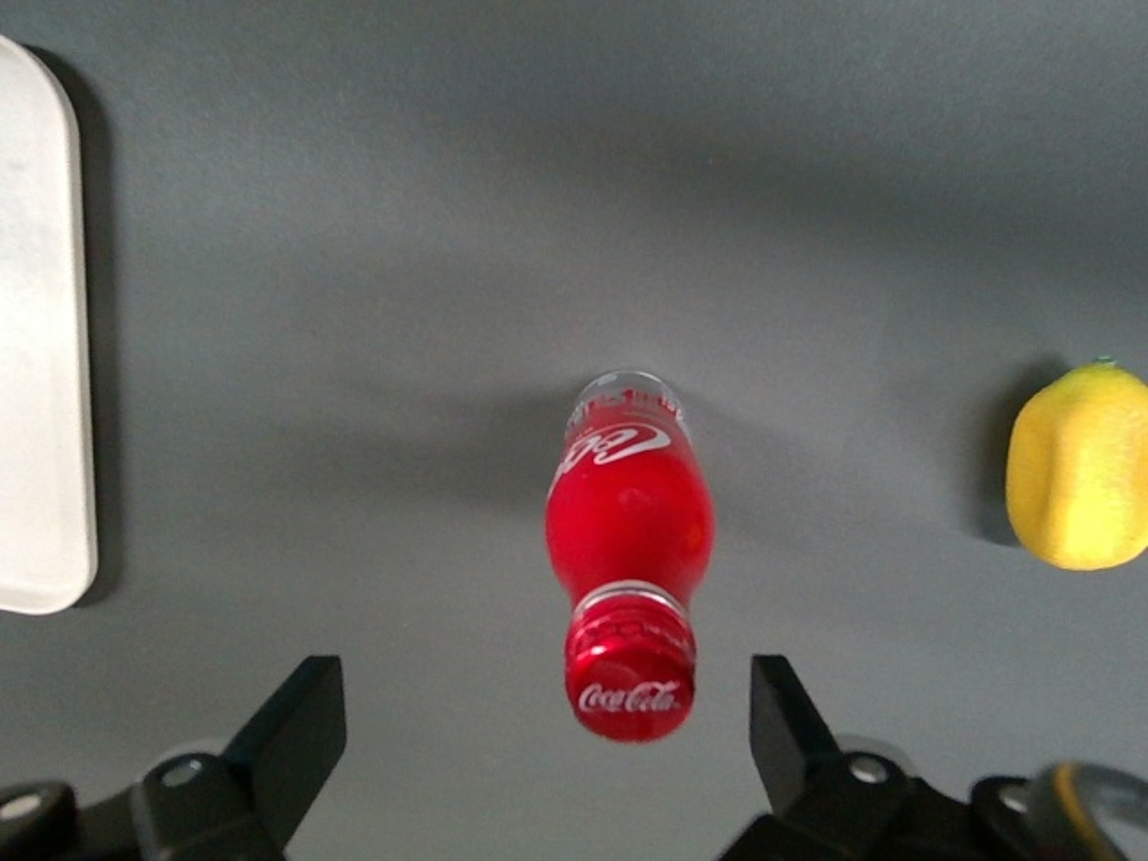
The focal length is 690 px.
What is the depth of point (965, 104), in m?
0.27
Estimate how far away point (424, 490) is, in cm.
32.6
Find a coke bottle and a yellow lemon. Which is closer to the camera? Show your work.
Coke bottle: pixel (630, 576), depth: about 16.3 cm
Yellow lemon: pixel (1082, 467), depth: about 26.3 cm
Compare the depths: 16.3 < 26.3
Closer to the camera: coke bottle
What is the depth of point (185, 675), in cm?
36.4
